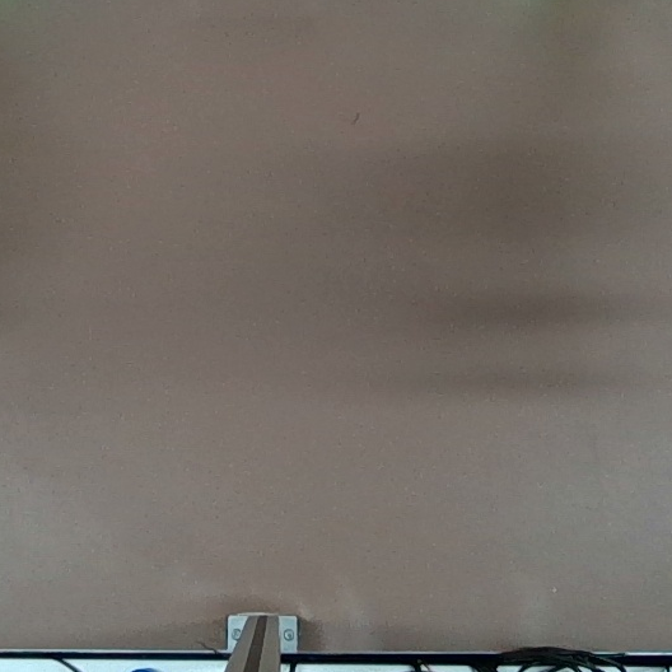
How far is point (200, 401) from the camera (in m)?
1.061
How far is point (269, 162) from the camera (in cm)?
117.1
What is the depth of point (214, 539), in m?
1.002
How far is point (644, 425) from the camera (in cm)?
103.8
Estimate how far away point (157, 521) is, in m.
1.010
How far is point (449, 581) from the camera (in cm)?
97.8
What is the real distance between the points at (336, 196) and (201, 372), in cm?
30.1
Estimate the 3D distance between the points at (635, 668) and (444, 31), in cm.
86.1
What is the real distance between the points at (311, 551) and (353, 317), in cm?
29.1
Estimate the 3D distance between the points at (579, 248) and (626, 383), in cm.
18.3
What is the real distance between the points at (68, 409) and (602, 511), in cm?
66.3
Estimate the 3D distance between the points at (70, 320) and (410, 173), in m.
0.502
